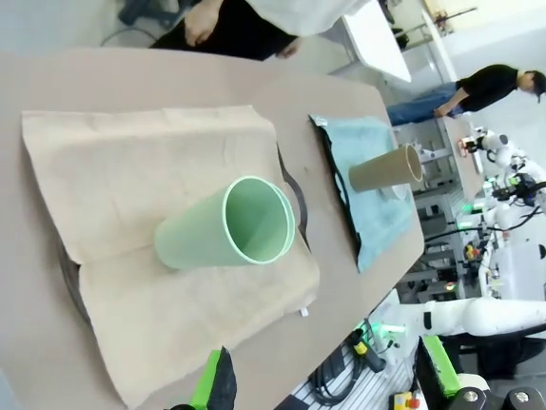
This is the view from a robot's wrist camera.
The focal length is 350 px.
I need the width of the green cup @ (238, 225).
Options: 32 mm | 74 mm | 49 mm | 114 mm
74 mm
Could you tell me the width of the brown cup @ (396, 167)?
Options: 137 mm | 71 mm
71 mm
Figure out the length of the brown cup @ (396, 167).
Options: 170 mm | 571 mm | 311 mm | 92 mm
170 mm
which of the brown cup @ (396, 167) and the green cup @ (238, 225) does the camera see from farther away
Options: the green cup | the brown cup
the brown cup
